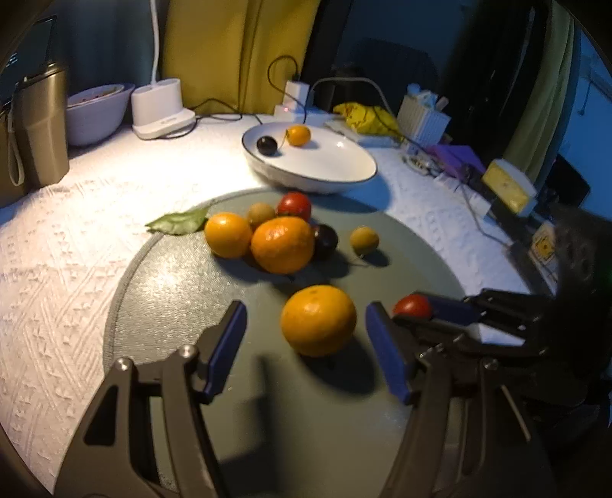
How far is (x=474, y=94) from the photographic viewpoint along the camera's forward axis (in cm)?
64.0

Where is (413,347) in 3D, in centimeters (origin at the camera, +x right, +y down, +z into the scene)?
(4.2, 3.8, 7.7)

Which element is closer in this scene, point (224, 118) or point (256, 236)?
point (256, 236)

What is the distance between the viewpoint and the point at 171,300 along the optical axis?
0.14 meters

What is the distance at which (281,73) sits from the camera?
35.5cm

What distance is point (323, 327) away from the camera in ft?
0.36

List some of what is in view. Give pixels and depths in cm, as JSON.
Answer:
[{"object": "mat", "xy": [172, 307], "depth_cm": 13.2}, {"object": "orange", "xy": [318, 320], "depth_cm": 11.1}]

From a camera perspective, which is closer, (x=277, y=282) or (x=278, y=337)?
(x=278, y=337)

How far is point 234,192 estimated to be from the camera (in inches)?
8.86

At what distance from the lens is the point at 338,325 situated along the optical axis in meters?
0.11

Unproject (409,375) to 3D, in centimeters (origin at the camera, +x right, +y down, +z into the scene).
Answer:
(3.6, 4.4, 6.5)

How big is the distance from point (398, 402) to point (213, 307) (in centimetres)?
13.9

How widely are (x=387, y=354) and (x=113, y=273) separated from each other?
0.19m

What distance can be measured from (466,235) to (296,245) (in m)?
0.28

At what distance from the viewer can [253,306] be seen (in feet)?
0.49

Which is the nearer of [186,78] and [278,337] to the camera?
[278,337]

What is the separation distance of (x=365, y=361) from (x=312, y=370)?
0.04 meters

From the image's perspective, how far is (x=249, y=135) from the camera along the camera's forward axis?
27.4 cm
